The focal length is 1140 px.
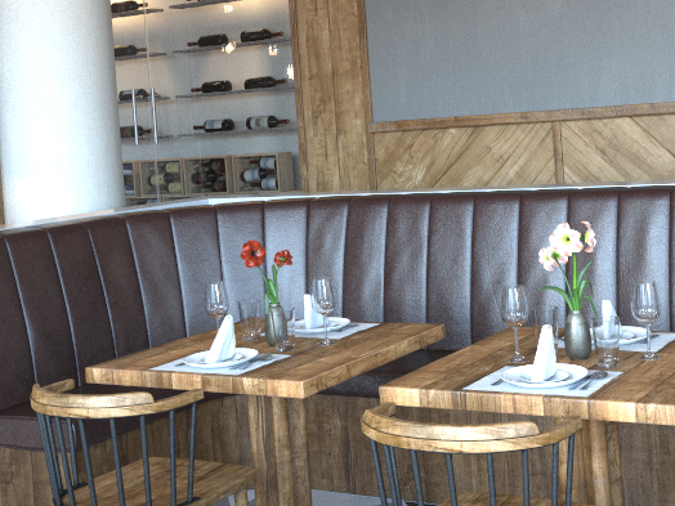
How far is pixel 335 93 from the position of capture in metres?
7.72

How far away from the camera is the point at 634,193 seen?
4420 millimetres

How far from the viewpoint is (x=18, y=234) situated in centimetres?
465

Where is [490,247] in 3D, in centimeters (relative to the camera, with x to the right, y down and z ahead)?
(64, -2, 473)

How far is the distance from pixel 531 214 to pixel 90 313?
6.10 ft

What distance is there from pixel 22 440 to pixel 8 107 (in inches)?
81.6

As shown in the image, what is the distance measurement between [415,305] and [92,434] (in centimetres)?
145

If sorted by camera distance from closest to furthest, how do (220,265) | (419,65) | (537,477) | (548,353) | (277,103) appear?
(548,353), (537,477), (220,265), (419,65), (277,103)

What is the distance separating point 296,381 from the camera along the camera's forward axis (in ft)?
10.9

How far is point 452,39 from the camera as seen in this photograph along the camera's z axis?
283 inches

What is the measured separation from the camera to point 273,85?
8.04 m

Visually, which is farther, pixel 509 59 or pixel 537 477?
pixel 509 59

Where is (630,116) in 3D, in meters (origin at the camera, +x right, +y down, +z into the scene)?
(1.73, -0.80, 6.59)

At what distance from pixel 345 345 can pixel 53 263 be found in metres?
1.55

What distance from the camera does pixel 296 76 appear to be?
7854 millimetres

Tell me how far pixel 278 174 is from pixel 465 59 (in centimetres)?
170

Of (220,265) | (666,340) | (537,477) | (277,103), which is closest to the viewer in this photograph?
(666,340)

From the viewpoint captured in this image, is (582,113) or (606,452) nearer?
(606,452)

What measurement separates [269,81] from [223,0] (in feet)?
2.33

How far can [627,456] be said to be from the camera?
158 inches

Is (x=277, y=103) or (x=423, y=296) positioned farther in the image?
(x=277, y=103)

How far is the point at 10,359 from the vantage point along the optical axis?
4.50 m

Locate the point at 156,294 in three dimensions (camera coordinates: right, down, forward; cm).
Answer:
(-79, 17, 513)
